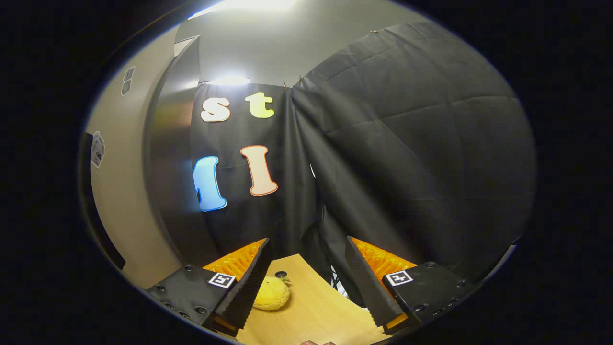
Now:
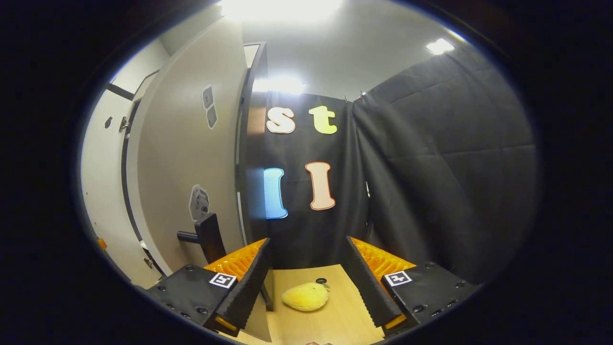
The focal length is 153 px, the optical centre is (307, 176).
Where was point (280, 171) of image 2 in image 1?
[215, 159]
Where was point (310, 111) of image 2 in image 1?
[246, 98]
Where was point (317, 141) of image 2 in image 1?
[253, 125]
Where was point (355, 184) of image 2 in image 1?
[298, 166]
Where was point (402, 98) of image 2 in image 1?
[339, 73]
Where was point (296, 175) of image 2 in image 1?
[232, 161]
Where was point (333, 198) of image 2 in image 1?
[274, 181]
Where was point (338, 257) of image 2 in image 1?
[296, 247]
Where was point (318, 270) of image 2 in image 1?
[275, 263]
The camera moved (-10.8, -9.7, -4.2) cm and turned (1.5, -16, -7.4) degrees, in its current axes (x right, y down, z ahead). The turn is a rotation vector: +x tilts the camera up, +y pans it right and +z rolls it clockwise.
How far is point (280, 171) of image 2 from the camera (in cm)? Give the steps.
In image 1: (215, 159)
Lens distortion: too large to triangulate
Depth by eye: about 82.1 cm
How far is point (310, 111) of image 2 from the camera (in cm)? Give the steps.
In image 1: (246, 98)
Lens distortion: too large to triangulate
Depth by eye: about 104.3 cm
